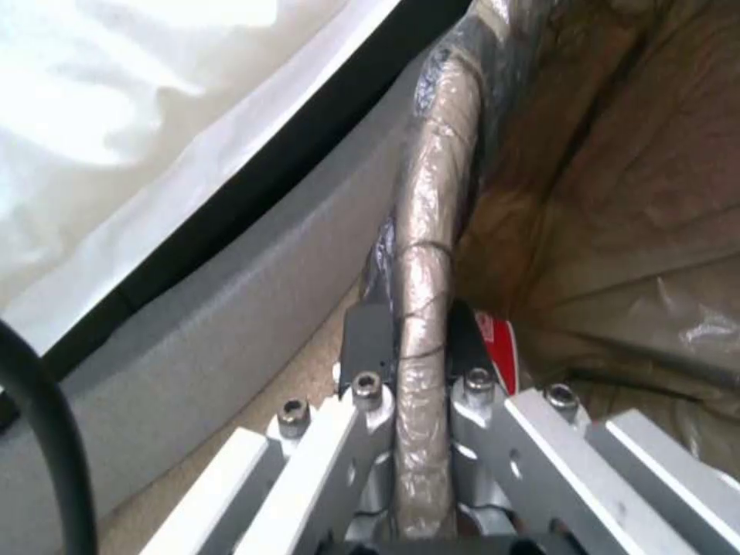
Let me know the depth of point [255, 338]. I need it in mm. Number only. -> 495
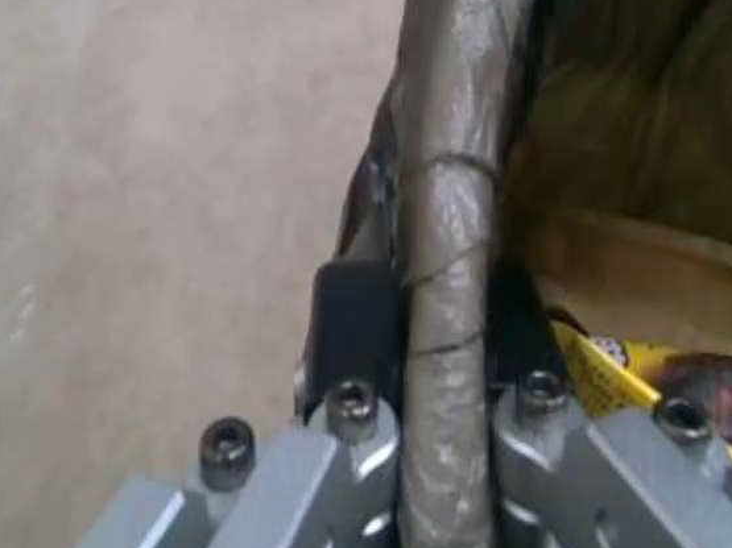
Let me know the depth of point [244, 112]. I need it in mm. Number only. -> 647
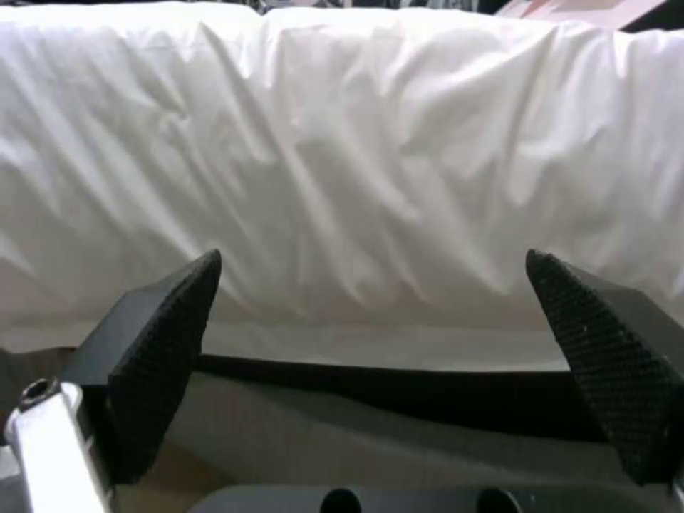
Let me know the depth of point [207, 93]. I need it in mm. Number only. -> 321
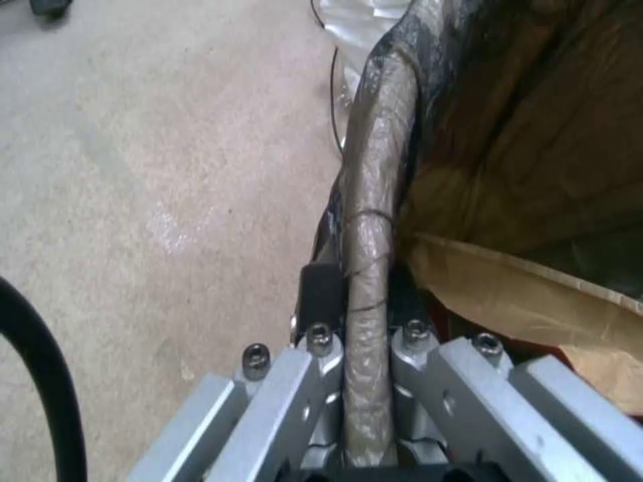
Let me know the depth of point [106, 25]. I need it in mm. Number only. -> 962
